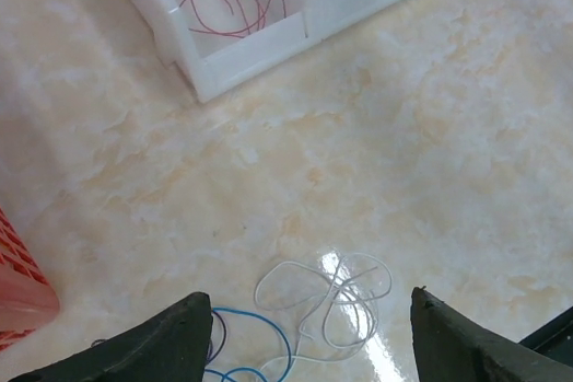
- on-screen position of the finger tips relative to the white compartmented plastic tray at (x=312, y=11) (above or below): below
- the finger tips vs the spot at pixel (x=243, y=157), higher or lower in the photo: lower
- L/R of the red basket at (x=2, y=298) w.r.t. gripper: left
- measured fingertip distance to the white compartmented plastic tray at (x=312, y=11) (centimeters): 27.9
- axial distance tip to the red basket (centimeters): 1.2
